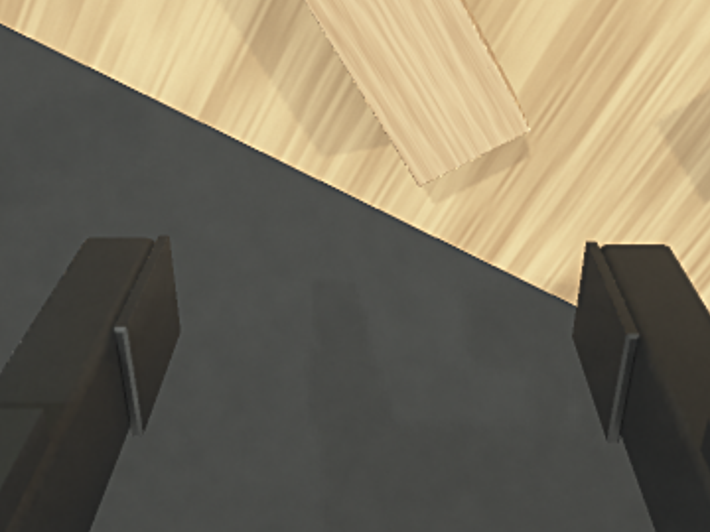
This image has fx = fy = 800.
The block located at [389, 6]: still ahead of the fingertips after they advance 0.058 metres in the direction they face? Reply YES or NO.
YES
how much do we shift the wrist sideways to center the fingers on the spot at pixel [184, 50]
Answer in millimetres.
left 66 millimetres
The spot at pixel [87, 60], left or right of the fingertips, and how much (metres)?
left 0.100 metres
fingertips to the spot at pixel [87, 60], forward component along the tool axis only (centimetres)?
approx. 14.1 centimetres
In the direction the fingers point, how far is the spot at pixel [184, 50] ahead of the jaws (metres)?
approx. 0.141 metres
